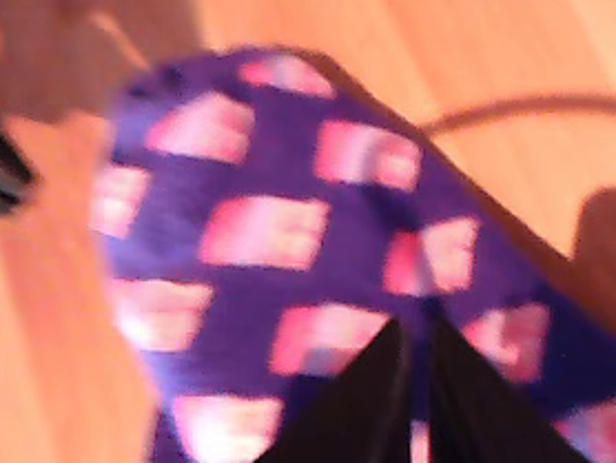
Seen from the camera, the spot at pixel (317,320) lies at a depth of 8.6 inches.
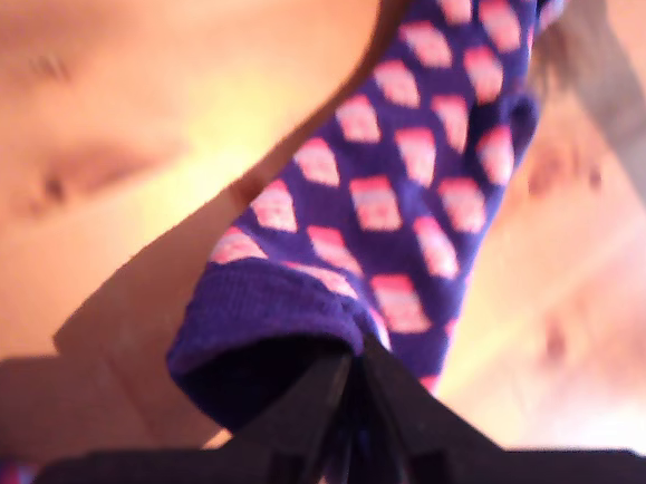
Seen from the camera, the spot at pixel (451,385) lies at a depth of 9.7 inches.
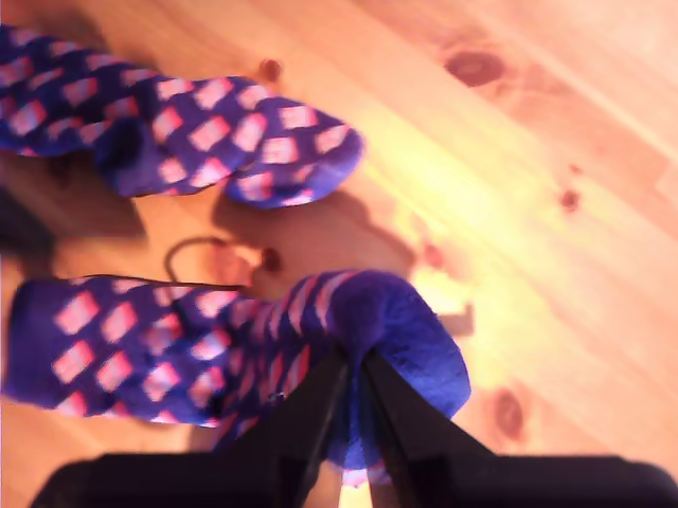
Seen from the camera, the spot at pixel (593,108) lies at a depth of 13.3 inches.
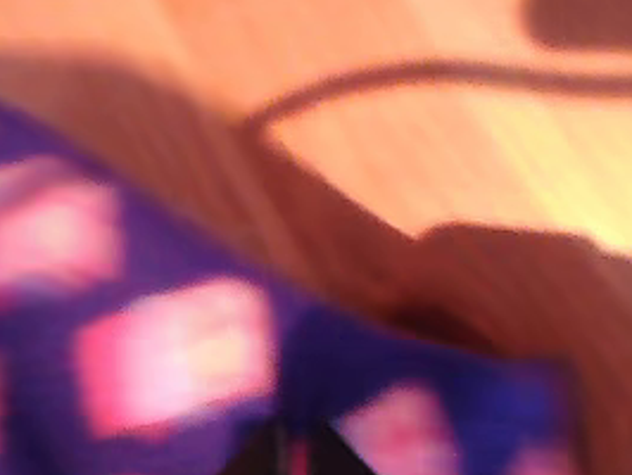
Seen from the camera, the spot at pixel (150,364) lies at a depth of 5.3 inches.
